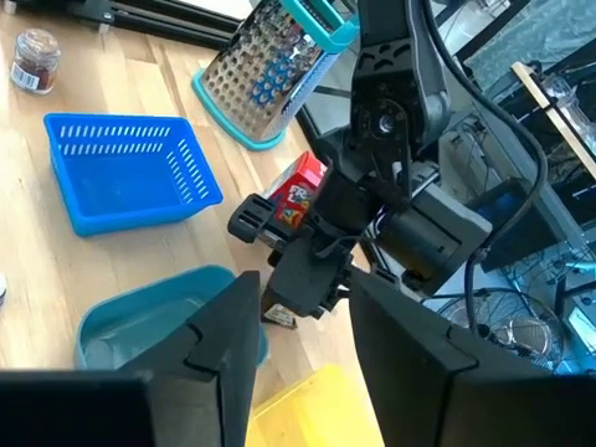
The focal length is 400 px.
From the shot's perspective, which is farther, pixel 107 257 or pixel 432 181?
pixel 107 257

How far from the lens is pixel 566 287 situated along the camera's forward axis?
133.89 inches

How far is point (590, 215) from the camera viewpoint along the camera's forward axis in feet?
9.78

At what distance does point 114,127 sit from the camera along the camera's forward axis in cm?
39.6

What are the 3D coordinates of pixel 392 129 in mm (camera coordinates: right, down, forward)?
(65, -65, 285)

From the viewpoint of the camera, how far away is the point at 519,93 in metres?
2.90

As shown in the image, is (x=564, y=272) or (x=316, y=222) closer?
(x=316, y=222)

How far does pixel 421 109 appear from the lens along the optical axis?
275mm

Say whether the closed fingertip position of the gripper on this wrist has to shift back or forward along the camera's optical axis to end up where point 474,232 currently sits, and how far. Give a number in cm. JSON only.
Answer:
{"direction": "forward", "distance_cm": 18.7}

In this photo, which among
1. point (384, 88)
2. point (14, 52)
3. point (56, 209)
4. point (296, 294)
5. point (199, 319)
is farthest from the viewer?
point (14, 52)

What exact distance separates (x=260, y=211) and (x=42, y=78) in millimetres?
265

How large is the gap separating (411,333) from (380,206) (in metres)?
0.26

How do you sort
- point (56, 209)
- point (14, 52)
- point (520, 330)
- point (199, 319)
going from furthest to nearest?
point (520, 330)
point (14, 52)
point (56, 209)
point (199, 319)

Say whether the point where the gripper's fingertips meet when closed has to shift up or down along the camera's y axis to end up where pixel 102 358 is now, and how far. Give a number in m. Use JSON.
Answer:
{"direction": "down", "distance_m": 0.096}

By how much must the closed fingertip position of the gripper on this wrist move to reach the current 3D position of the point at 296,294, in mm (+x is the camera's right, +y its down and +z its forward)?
(-5, 43, 235)

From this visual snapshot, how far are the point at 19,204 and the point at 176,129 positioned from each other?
0.585ft

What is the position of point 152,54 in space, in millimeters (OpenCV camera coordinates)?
(-208, -241, 556)

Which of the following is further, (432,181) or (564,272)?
(564,272)

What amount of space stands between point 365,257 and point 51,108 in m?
0.47

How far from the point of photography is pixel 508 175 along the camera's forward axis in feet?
10.10

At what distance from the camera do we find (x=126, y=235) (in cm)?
40.0

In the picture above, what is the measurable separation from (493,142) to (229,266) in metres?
3.26

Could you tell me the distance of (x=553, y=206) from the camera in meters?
2.71

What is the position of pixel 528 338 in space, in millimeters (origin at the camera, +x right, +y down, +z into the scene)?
(915, 458, 1666)

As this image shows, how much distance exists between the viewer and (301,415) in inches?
16.84

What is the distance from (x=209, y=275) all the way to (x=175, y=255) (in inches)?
2.57

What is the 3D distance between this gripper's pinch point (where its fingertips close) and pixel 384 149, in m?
0.20
